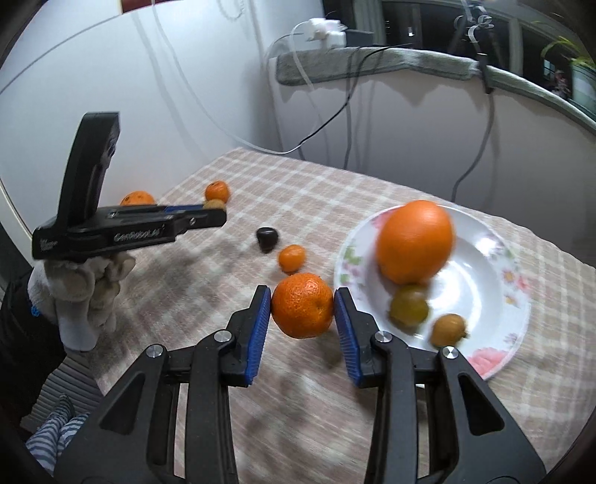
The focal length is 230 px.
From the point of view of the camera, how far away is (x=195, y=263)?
0.810 feet

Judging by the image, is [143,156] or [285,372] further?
[143,156]

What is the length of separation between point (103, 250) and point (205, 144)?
40.0 cm

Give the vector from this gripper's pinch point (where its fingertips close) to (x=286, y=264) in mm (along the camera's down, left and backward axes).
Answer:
(-9, 14, -85)

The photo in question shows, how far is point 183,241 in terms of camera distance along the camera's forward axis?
279 mm

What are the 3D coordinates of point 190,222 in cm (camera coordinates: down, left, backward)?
(-1.1, 9.1, -17.6)

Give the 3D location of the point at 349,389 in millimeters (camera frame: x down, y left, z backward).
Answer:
(110, -36, -134)

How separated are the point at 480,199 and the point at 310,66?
44.5 cm

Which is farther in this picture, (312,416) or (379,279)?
(379,279)

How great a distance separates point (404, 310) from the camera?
0.482 ft

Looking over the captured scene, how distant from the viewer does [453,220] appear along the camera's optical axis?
199mm

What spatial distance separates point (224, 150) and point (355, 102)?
310 millimetres

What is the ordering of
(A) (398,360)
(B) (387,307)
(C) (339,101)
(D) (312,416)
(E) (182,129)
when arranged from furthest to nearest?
(C) (339,101) → (E) (182,129) → (B) (387,307) → (D) (312,416) → (A) (398,360)

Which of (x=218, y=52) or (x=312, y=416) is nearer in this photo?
(x=312, y=416)

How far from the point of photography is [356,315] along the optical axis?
94 mm

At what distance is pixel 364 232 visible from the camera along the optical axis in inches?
8.02

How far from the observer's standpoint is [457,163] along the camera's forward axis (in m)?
0.346

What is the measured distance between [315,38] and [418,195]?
389 mm

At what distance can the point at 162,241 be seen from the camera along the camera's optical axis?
5.53 inches

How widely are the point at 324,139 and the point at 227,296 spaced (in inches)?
17.49

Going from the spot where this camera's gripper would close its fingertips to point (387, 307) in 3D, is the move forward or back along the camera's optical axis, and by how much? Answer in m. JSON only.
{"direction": "forward", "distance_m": 0.044}

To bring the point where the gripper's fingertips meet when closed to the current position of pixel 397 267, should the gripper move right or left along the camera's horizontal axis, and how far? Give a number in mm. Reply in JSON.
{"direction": "right", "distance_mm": 71}

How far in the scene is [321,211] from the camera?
28.1 cm

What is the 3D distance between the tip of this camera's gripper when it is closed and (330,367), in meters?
0.068

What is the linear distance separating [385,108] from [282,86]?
260mm

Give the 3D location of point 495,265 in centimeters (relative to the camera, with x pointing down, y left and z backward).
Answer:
(2.9, -18.6, -15.8)

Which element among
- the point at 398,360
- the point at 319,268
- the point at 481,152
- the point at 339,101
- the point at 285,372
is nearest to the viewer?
the point at 398,360
